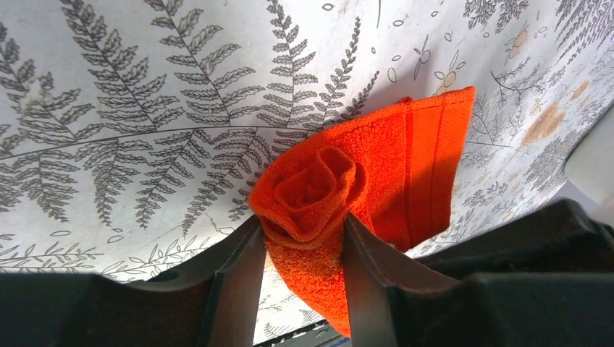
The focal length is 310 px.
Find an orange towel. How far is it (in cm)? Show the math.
Location: (371, 169)
Edges: (283, 279), (452, 91)
Size in the image = sqrt((452 - 283)**2 + (279 - 91)**2) = 253 px
Actual size ~ 12.3 cm
Depth = focal length * actual size / size in the image = 310 * 12.3 / 253 = 15.1 cm
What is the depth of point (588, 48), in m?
0.252
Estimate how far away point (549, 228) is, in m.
0.163
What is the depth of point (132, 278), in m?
0.132
